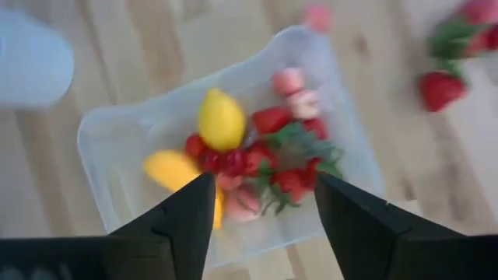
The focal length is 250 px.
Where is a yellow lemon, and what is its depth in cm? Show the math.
Location: (221, 118)
Edges: (222, 91), (222, 151)
Apparent size = 151 - 91 = 60 px
Real size ≈ 5.2 cm
Distance from the camera = focal length · real size / apparent size = 250 · 5.2 / 60 = 21.7 cm
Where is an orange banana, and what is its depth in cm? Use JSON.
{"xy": [173, 169], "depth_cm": 22.9}
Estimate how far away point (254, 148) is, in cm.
22.4
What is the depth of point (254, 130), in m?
0.231
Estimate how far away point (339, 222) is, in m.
0.088
